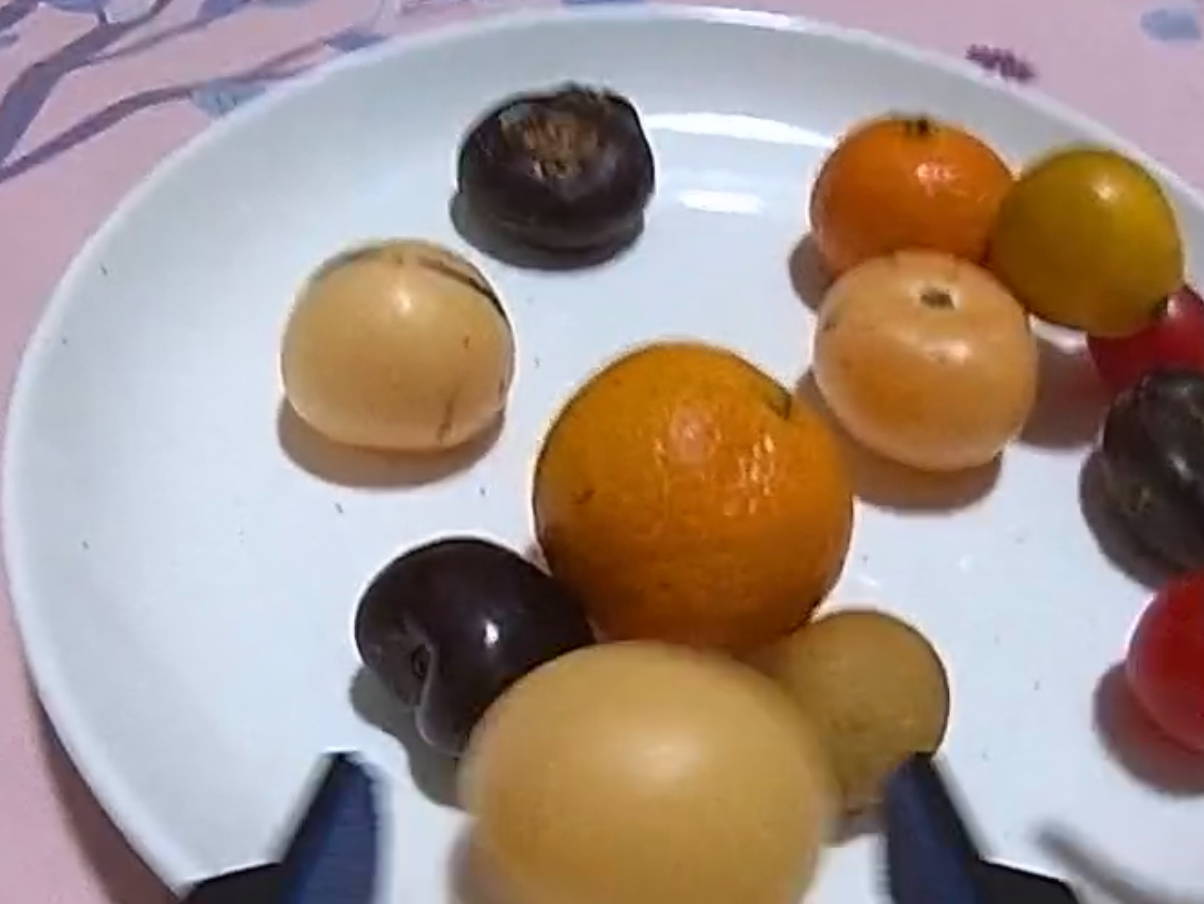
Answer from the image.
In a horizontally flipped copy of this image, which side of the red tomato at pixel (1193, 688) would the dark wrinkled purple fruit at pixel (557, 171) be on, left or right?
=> right
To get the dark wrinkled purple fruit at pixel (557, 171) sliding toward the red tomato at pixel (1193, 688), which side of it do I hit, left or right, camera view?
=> left
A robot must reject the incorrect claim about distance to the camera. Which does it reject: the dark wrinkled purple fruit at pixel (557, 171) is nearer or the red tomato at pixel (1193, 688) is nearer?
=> the dark wrinkled purple fruit is nearer
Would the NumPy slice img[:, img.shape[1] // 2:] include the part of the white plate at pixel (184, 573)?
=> no
